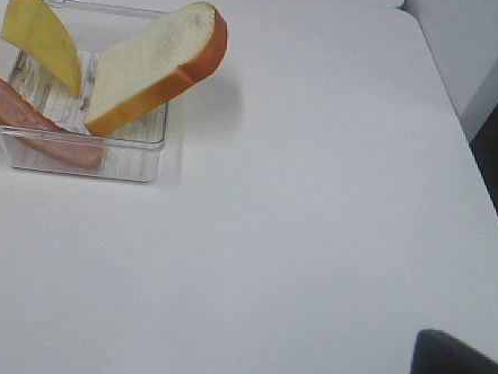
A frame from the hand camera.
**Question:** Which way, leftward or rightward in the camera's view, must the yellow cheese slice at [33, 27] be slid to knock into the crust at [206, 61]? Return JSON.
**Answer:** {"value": "rightward"}

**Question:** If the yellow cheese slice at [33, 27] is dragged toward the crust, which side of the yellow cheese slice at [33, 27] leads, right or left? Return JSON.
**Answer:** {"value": "right"}

